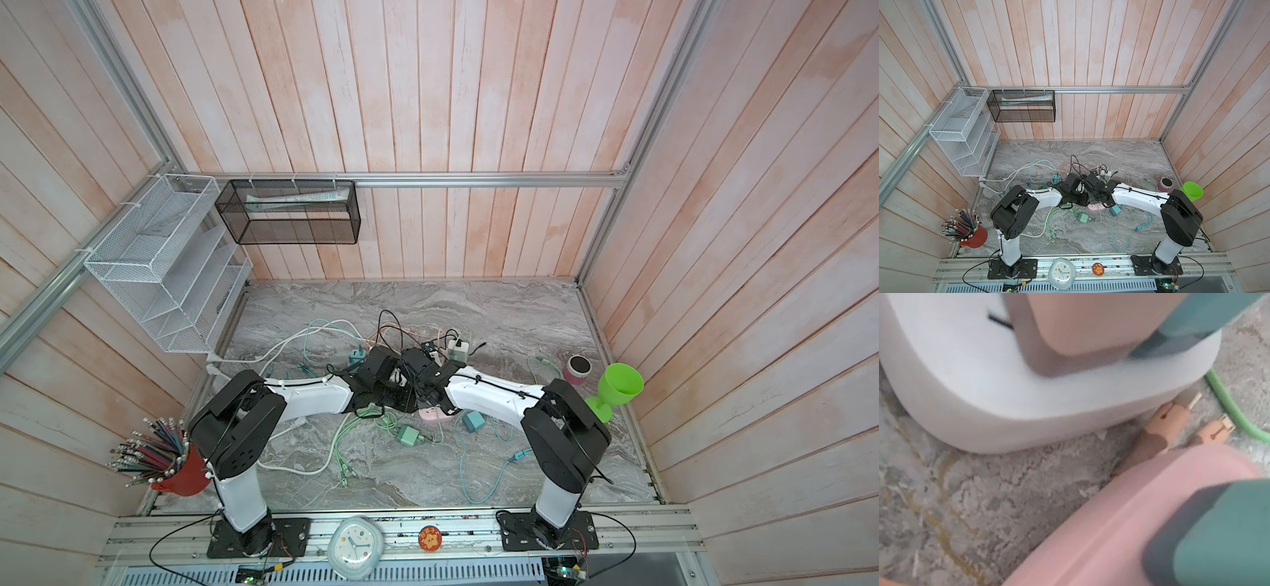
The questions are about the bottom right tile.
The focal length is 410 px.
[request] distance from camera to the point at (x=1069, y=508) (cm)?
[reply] roughly 12.6 centimeters
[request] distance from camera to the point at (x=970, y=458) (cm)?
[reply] roughly 11.5 centimeters
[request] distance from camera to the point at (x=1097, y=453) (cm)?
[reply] roughly 13.6 centimeters
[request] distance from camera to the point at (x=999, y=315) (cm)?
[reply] roughly 9.6 centimeters
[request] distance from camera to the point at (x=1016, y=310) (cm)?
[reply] roughly 9.1 centimeters
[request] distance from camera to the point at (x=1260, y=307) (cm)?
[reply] roughly 20.0 centimeters
